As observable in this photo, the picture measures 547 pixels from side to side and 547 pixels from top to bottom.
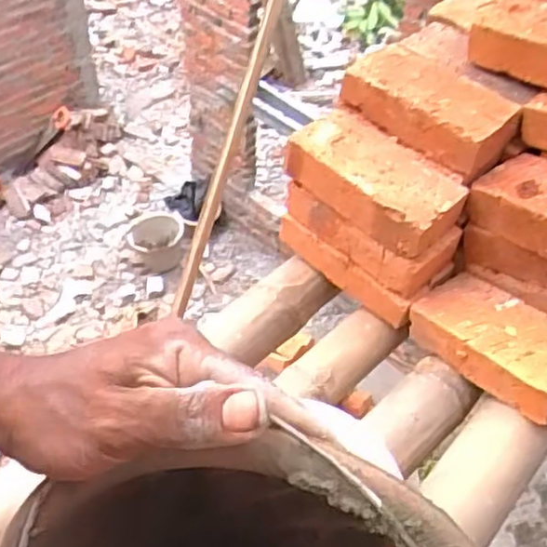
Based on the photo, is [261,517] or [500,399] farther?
[500,399]

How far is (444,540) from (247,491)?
22.2cm

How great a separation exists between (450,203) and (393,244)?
2.46 inches

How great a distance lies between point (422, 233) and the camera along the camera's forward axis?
1.958 feet

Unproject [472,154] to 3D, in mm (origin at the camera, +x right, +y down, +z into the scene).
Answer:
(180, -107, 625)

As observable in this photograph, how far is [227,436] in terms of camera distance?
271 millimetres

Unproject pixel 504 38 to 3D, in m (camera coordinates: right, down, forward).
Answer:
(0.219, -0.223, 0.655)

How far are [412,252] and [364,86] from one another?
17.4 cm

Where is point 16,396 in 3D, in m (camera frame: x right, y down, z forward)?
(-0.108, 0.052, 0.290)

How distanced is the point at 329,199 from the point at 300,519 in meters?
0.299

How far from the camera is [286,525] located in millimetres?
479

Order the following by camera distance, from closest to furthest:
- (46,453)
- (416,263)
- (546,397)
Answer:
(46,453)
(546,397)
(416,263)

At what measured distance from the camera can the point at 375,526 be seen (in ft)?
0.925

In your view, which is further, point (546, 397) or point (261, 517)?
point (546, 397)

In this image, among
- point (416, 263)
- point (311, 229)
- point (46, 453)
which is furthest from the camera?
point (311, 229)

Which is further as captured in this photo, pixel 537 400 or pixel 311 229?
pixel 311 229

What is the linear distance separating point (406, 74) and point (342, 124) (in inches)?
3.09

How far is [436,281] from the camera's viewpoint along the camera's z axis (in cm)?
68.1

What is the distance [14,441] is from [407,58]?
551 mm

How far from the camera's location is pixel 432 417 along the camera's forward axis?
1.991 feet

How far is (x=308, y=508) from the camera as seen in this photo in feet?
1.576

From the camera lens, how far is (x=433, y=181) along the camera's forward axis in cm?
63.2

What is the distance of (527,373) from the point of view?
22.32 inches
